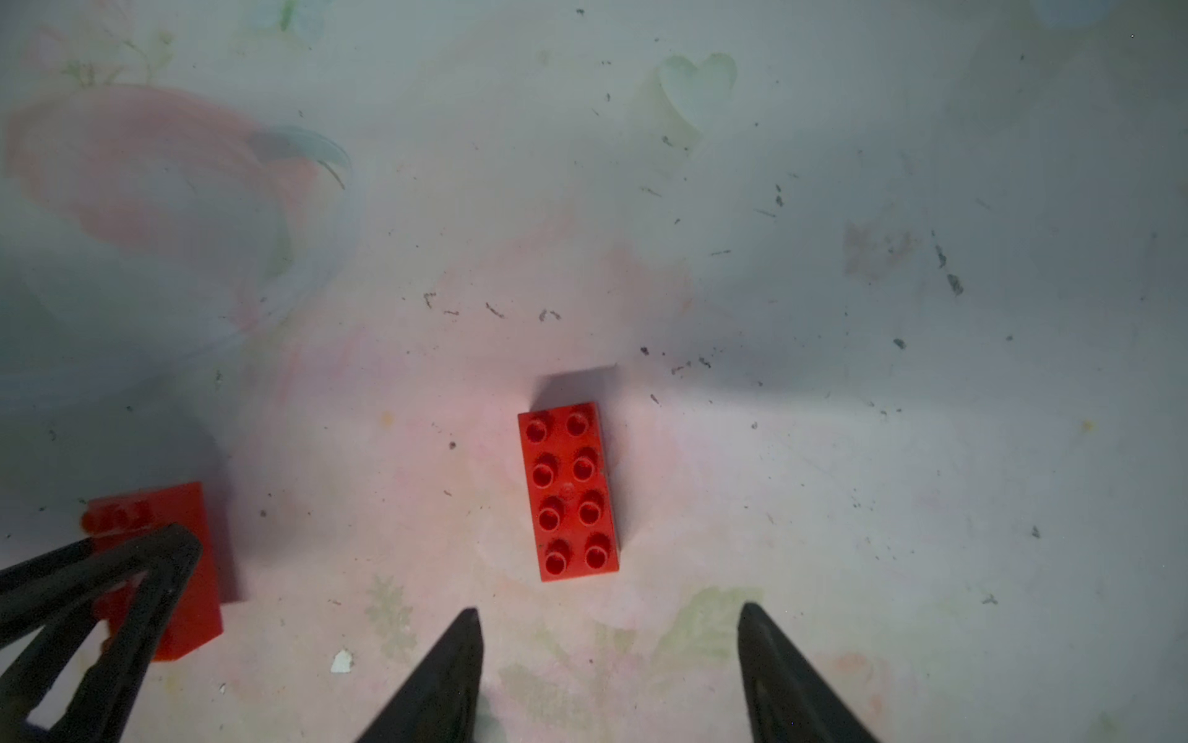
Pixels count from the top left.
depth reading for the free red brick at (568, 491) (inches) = 6.6
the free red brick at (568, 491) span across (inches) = 1.3
